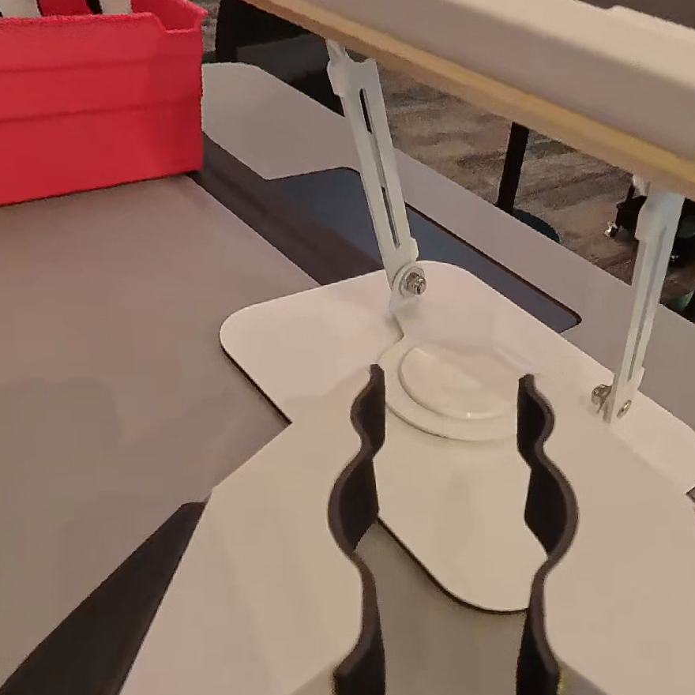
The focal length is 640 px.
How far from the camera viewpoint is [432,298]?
0.386 m

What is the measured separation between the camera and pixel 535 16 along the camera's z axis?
16.6cm

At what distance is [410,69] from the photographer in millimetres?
222

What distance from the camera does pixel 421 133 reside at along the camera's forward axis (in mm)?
2817

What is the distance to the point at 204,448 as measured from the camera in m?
0.288

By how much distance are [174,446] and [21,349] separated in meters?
0.102

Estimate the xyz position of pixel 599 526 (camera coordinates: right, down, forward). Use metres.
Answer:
(0.036, 0.026, 0.082)

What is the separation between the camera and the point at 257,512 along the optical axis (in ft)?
0.302

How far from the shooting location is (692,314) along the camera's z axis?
176.6 cm

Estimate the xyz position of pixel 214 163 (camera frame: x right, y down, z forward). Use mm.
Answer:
(-93, -132, 537)

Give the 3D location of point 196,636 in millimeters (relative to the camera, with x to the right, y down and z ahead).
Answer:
(-17, 34, 73)

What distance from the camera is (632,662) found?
0.203 ft

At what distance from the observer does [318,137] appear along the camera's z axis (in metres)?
0.602
